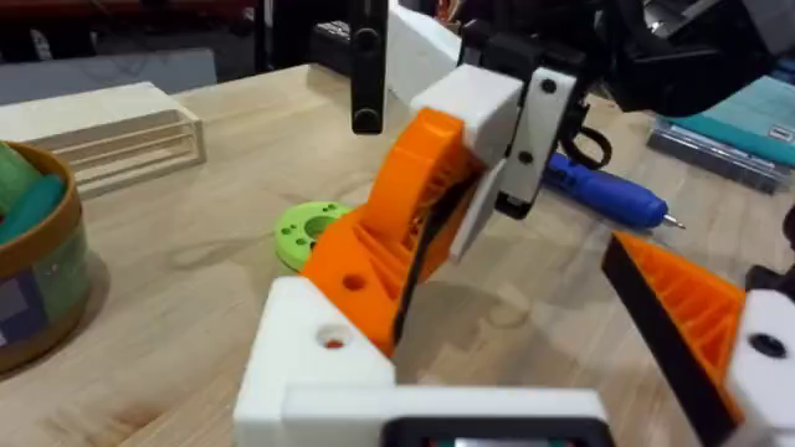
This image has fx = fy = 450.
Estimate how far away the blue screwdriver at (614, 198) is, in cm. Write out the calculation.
Real span ≈ 4.7 cm
Edge pixels: (606, 216), (623, 179)
Apparent span = √((623 - 606)² + (216 - 179)²) = 41 px
Distance from the camera = focal length · real span / apparent span = 450 · 4.7 / 41 = 51.6 cm
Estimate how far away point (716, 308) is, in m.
0.128
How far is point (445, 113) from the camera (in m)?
0.179
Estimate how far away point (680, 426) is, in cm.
33.2
